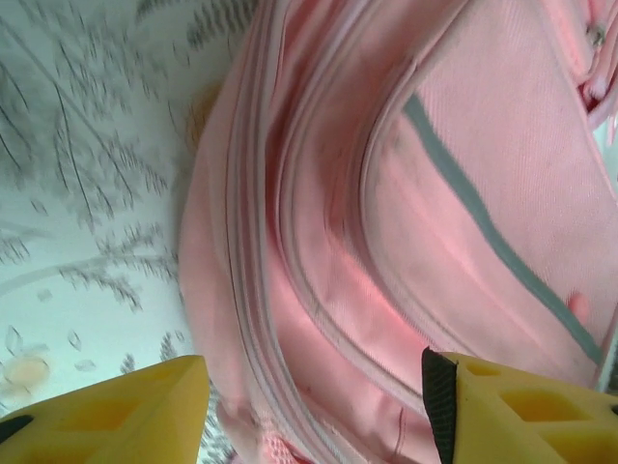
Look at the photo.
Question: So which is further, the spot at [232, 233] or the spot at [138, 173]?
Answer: The spot at [138, 173]

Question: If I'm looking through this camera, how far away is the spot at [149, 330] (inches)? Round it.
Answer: 7 inches

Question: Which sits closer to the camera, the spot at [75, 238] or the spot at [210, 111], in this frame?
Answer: The spot at [75, 238]

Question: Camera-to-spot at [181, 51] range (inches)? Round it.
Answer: 6 inches

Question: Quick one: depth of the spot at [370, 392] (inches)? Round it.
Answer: 7 inches

